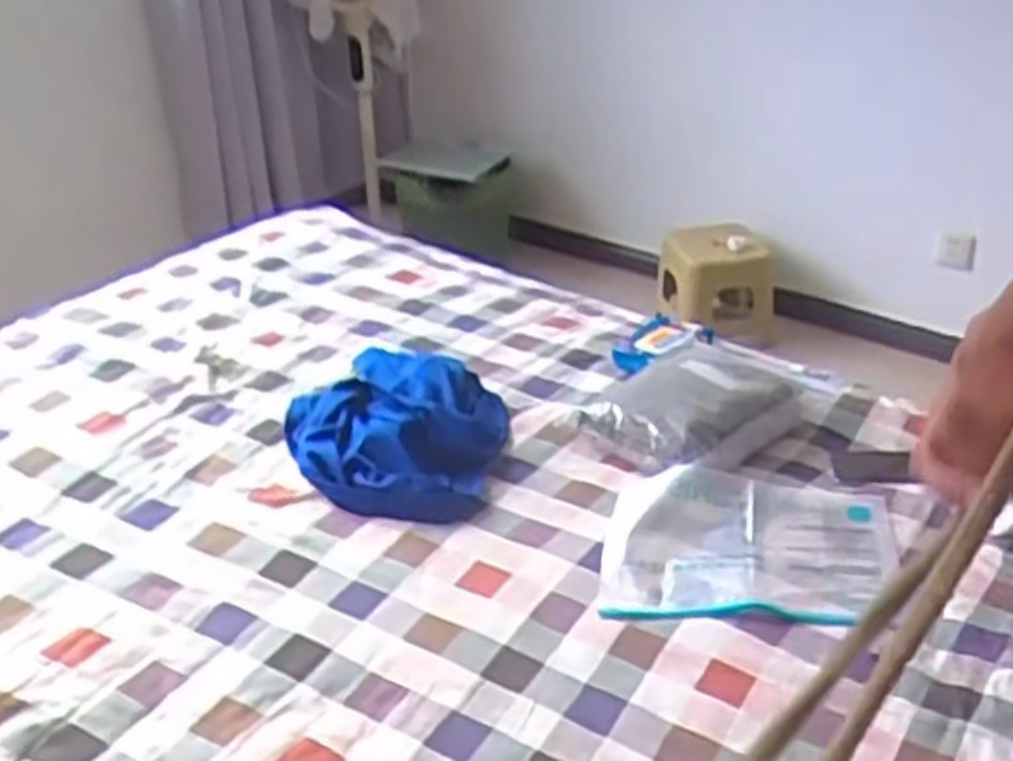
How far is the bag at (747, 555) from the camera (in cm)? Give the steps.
Edges: (601, 549), (899, 556)
Physical span: about 35.9 cm
Apparent span = sqrt((899 - 601)^2 + (556 - 549)^2) = 298 px
Focal length: about 1100 px
Depth = focal length * physical span / apparent span = 1100 * 35.9 / 298 = 132.5 cm
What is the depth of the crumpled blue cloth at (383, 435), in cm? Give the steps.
Edges: (282, 432), (511, 432)
Physical span: about 30.0 cm
Apparent span = 511 - 282 = 229 px
Depth = focal length * physical span / apparent span = 1100 * 30.0 / 229 = 144.1 cm
